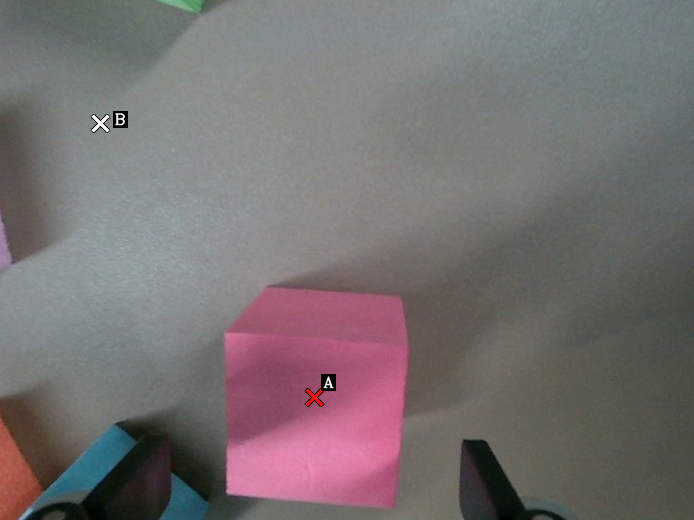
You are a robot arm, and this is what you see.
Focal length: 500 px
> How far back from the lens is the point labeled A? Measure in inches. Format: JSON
{"estimate_in": 6.3}
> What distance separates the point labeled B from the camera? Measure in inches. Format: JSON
{"estimate_in": 8.1}
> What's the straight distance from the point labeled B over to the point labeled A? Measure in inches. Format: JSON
{"estimate_in": 5.7}
